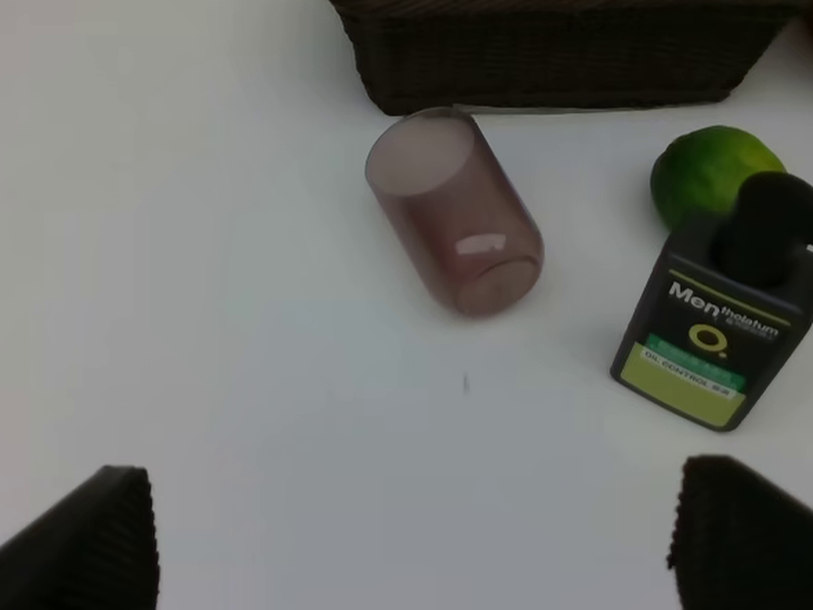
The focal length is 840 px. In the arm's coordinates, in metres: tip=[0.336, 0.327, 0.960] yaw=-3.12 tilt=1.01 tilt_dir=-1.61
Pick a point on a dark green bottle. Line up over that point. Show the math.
Dark green bottle: at (723, 321)
Spot straight below the gripper: below the image
Offset right in the image: about 0.147 m
Offset up in the image: about 0.135 m
Image right, in the arm's axes = (cos(yaw), sin(yaw)) = (cos(-3.12), sin(-3.12)) = (-1.000, -0.022)
Image up, in the arm's axes = (-sin(yaw), cos(yaw)) = (0.022, -1.000)
Move = offset right * image right + offset up * image up = 0.147 * (-1.000, -0.022) + 0.135 * (0.022, -1.000) = (-0.144, -0.138) m
Target = tip + move = (0.336, 0.327) + (-0.144, -0.138) = (0.192, 0.189) m
Distance to move = sqrt((-0.144)^2 + (-0.138)^2) = 0.199 m
Lined up before moving (within 0.02 m)? 0.199 >= 0.02, so no
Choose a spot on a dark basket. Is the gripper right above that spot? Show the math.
Dark basket: at (564, 29)
Spot straight below the gripper: below the image
Offset right in the image: about 0.112 m
Offset up in the image: about 0.338 m
Image right, in the arm's axes = (cos(yaw), sin(yaw)) = (cos(-3.12), sin(-3.12)) = (-1.000, -0.022)
Image up, in the arm's axes = (-sin(yaw), cos(yaw)) = (0.022, -1.000)
Move = offset right * image right + offset up * image up = 0.112 * (-1.000, -0.022) + 0.338 * (0.022, -1.000) = (-0.105, -0.340) m
Target = tip + move = (0.336, 0.327) + (-0.105, -0.340) = (0.231, -0.013) m
Distance to move = sqrt((-0.105)^2 + (-0.340)^2) = 0.356 m
Lined up (within 0.02 m)? 0.356 >= 0.02, so no
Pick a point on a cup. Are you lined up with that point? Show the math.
Cup: at (454, 230)
Spot straight below the gripper: below the image
Offset right in the image: about 0.046 m
Offset up in the image: about 0.205 m
Image right, in the arm's axes = (cos(yaw), sin(yaw)) = (cos(-3.12), sin(-3.12)) = (-1.000, -0.022)
Image up, in the arm's axes = (-sin(yaw), cos(yaw)) = (0.022, -1.000)
Move = offset right * image right + offset up * image up = 0.046 * (-1.000, -0.022) + 0.205 * (0.022, -1.000) = (-0.041, -0.206) m
Target = tip + move = (0.336, 0.327) + (-0.041, -0.206) = (0.295, 0.121) m
Distance to move = sqrt((-0.041)^2 + (-0.206)^2) = 0.210 m
Lined up (within 0.02 m)? 0.210 >= 0.02, so no
